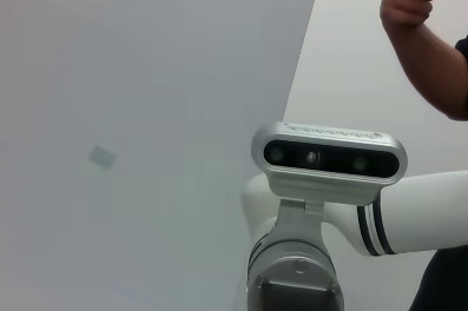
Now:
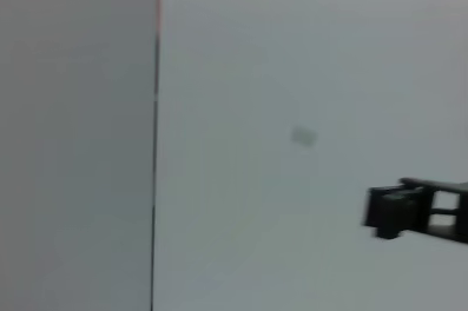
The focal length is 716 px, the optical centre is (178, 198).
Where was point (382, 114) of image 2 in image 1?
[181, 155]
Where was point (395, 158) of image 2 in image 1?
[183, 199]
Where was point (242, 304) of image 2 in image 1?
out of view
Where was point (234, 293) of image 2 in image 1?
out of view
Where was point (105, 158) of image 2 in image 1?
out of view
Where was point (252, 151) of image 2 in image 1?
[50, 159]
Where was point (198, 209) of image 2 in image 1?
out of view
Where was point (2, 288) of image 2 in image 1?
out of view
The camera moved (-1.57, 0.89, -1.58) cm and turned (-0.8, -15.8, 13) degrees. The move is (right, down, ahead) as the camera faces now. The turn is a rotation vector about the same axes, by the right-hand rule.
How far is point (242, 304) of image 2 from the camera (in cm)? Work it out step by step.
Same point in image 1: out of view, so can't triangulate
Depth by eye ≈ 95.4 cm
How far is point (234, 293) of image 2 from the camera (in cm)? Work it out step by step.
Same point in image 1: out of view, so can't triangulate
Depth by eye ≈ 95.7 cm
